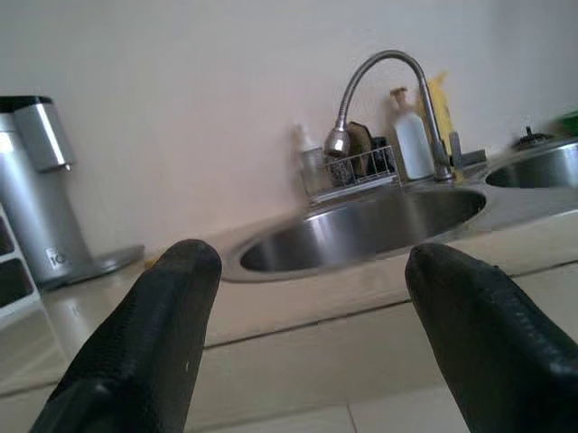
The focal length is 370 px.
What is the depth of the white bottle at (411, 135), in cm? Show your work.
Actual size: about 18.7 cm
Edge pixels: (399, 88), (422, 177)
Size in the image = sqrt((422 - 399)^2 + (177 - 88)^2) = 92 px
Depth = focal length * actual size / size in the image = 370 * 18.7 / 92 = 75.2 cm
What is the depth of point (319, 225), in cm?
74.4
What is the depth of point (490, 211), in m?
0.44
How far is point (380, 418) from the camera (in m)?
0.30
